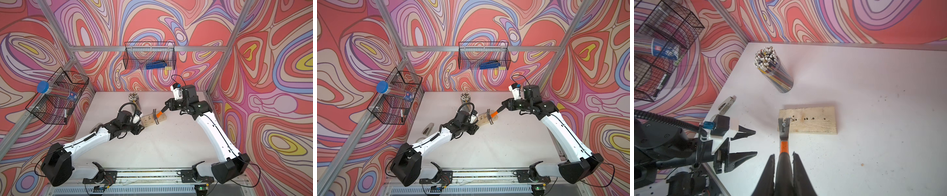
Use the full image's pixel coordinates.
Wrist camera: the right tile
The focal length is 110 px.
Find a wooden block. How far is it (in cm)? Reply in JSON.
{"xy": [813, 124], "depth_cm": 36.3}
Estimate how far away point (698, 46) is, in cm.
59.9
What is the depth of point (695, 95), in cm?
63.7
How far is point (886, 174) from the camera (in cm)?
28.1
